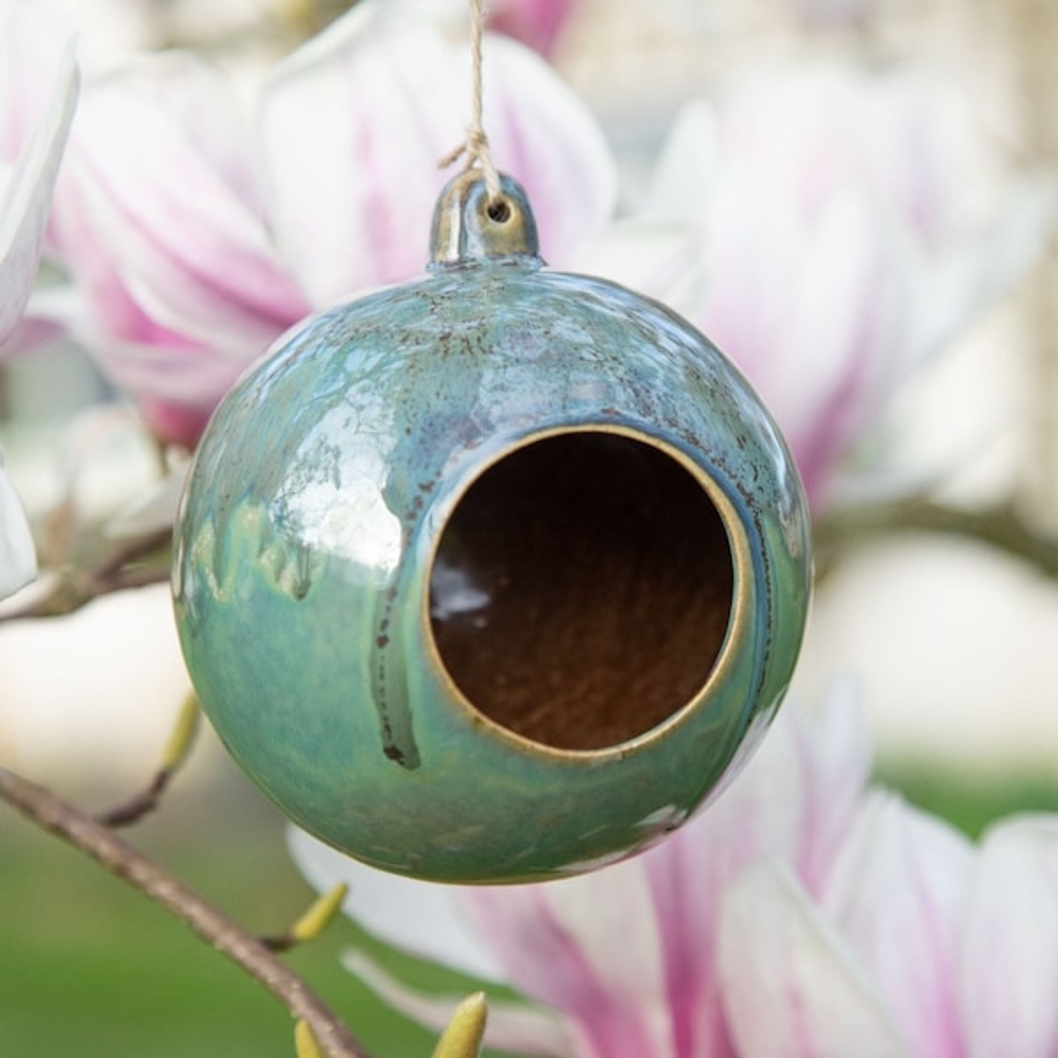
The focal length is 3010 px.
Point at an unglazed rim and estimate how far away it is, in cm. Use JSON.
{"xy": [723, 649], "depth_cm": 55.4}
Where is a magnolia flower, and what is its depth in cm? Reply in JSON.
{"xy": [834, 240], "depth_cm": 71.6}
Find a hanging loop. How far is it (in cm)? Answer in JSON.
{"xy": [482, 223], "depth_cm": 58.8}
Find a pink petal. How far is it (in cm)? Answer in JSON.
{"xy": [170, 210], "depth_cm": 66.4}
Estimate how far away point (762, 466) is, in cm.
55.8
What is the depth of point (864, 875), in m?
0.669
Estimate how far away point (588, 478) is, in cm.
62.8
